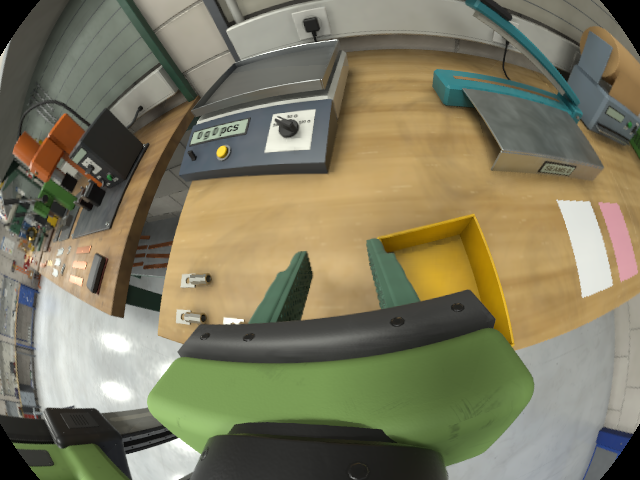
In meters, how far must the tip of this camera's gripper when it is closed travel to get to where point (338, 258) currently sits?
0.075

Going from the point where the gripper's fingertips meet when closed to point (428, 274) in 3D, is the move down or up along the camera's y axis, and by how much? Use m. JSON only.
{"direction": "down", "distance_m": 0.023}

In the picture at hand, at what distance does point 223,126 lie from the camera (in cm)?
34.6

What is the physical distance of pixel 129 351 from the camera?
1.246m

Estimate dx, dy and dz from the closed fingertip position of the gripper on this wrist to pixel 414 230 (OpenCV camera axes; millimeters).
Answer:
(75, -24, 16)

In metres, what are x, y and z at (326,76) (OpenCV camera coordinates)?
(0.010, -0.264, 0.291)

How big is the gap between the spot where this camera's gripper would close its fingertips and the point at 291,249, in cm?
10.6

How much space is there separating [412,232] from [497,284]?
0.336ft

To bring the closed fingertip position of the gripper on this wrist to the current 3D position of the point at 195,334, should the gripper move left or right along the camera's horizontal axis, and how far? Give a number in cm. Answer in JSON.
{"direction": "left", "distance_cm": 6.7}

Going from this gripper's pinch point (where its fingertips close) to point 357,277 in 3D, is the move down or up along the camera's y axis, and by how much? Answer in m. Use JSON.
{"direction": "down", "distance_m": 0.027}

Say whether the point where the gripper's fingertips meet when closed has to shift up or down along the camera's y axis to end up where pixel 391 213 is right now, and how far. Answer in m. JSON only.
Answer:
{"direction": "up", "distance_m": 0.048}

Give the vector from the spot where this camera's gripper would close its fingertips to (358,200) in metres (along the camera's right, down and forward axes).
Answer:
(0.034, -0.067, 0.098)

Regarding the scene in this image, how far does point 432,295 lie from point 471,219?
92mm

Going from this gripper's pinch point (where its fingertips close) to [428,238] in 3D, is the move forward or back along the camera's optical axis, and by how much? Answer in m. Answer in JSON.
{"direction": "forward", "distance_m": 0.041}

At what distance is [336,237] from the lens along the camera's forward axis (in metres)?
0.270

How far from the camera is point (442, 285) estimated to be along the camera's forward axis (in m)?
0.216

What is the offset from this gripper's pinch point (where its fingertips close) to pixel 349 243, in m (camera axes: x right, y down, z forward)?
(0.019, -0.011, 0.079)

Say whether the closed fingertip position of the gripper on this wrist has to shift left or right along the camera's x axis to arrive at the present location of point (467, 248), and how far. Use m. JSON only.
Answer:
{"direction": "right", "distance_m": 0.154}

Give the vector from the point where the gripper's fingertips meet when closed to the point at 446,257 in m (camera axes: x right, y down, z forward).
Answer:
(0.129, 0.005, 0.042)

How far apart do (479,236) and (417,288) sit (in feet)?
0.287
